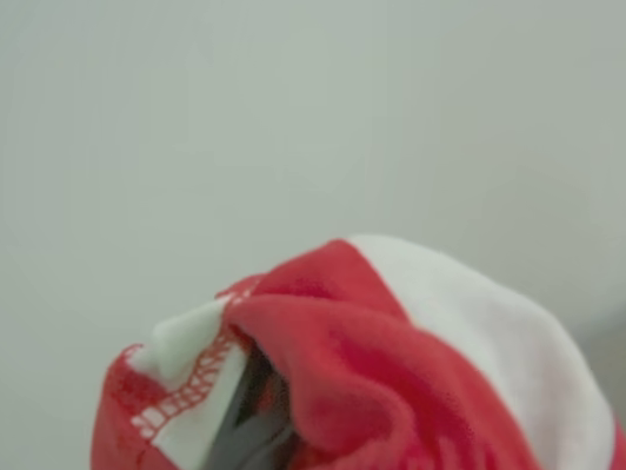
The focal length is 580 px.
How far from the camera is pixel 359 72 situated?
615 millimetres

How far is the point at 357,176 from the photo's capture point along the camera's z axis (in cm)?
64.3

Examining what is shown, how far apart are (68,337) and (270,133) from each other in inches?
10.35

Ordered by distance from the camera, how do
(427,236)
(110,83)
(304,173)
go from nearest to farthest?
(110,83) → (304,173) → (427,236)

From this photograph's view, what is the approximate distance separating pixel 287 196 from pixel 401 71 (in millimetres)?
197

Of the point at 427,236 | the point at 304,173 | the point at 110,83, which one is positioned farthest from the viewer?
the point at 427,236

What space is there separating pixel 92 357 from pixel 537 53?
2.207 feet

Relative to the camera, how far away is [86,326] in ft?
1.574

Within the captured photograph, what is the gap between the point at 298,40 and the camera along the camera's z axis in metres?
0.561

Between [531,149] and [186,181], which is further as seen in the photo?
[531,149]

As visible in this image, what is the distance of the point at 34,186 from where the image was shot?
435 mm

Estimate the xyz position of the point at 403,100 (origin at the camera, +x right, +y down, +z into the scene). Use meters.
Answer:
(0.100, -0.149, 0.663)

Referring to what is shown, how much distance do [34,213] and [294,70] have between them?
274 mm

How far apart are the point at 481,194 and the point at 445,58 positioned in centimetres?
19.5

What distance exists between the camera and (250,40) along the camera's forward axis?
20.88 inches

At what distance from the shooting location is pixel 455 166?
0.743 metres

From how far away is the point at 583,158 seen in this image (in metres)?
0.923

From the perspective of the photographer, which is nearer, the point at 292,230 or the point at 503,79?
the point at 292,230

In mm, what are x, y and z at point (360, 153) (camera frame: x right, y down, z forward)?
(51, -88, 641)

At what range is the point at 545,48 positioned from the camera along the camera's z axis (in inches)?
31.62

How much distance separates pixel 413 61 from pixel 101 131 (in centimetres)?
36.0

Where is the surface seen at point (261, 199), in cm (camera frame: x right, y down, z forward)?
(-5.1, -3.4, 57.0)

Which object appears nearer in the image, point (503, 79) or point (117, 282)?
point (117, 282)
